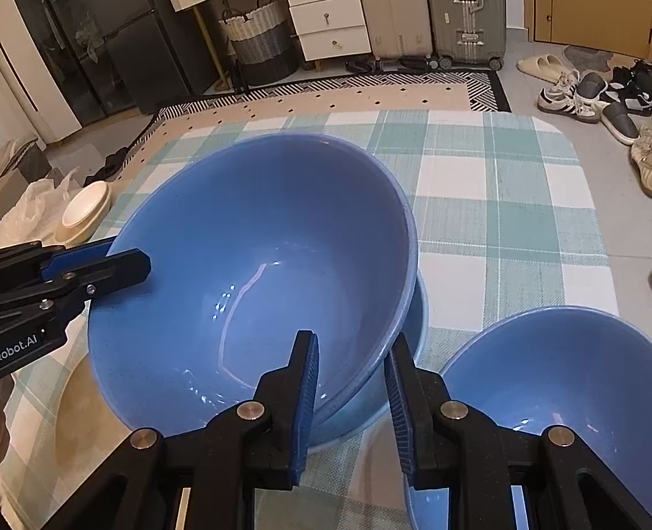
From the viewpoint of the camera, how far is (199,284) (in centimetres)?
23.3

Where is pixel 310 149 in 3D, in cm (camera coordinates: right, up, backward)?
(-1.0, 6.6, -19.8)

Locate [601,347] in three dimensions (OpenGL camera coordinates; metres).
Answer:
(0.184, -0.058, -0.183)

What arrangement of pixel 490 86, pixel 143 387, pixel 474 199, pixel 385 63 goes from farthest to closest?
pixel 385 63, pixel 490 86, pixel 474 199, pixel 143 387

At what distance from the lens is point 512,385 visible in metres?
0.215

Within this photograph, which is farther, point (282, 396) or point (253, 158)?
point (253, 158)

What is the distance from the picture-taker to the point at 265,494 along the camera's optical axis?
0.254 metres

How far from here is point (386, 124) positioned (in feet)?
1.688

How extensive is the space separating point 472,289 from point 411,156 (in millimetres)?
219

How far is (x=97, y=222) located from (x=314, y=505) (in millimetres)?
758

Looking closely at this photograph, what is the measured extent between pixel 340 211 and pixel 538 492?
0.171 metres

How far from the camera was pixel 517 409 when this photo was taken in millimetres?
219

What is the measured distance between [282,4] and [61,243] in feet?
6.214

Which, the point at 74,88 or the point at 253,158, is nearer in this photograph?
the point at 253,158

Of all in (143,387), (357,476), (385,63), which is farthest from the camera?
(385,63)

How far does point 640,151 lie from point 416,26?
125.4 centimetres

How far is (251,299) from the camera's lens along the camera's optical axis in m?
0.235

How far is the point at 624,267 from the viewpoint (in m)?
0.746

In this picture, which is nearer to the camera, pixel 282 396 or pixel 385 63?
pixel 282 396

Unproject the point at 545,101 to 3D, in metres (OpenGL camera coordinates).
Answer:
(0.921, 0.689, -1.181)

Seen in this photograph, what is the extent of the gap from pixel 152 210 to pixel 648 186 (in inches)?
54.23

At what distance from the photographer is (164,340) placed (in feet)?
0.675

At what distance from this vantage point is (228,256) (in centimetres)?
23.7
